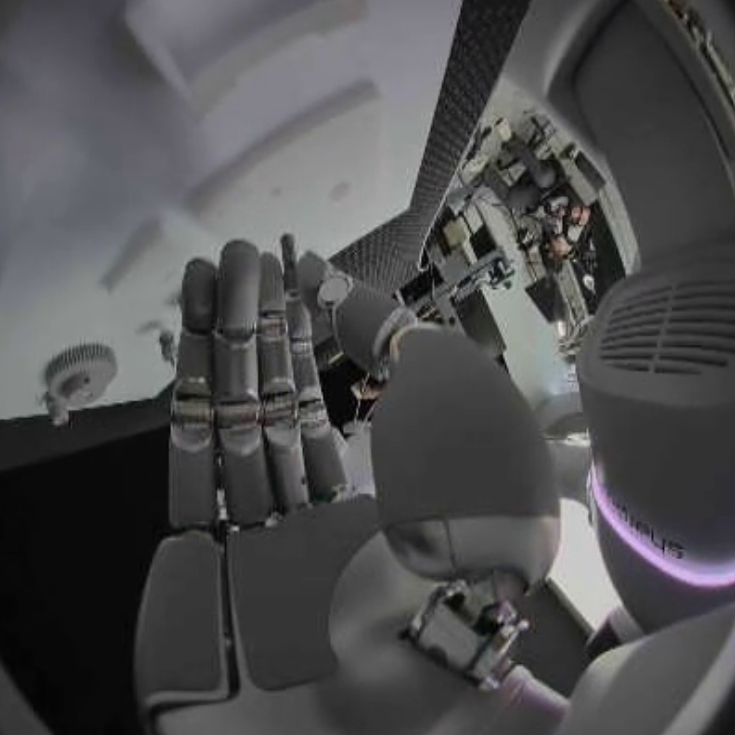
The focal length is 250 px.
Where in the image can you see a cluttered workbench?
(509, 216)

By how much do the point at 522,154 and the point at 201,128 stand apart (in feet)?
8.317

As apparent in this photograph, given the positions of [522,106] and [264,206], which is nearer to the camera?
[264,206]

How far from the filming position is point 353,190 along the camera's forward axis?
0.170 meters

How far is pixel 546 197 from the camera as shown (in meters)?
1.809

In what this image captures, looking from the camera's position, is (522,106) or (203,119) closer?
(203,119)

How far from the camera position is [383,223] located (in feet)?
0.858

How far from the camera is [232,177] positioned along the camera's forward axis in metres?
0.098

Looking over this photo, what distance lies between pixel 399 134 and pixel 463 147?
11.2cm

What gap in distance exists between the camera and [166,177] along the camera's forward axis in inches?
2.87

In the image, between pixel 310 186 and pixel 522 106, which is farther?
pixel 522 106

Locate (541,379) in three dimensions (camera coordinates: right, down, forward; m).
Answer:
(2.623, 0.172, 3.253)

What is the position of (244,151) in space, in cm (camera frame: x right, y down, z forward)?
(-5.7, -8.1, 9.0)

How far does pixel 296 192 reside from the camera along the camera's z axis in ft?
0.441

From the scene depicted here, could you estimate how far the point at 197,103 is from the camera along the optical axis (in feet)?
0.189

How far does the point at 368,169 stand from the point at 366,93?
6.0 cm

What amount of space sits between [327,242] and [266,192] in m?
0.106

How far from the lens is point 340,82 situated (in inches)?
3.35
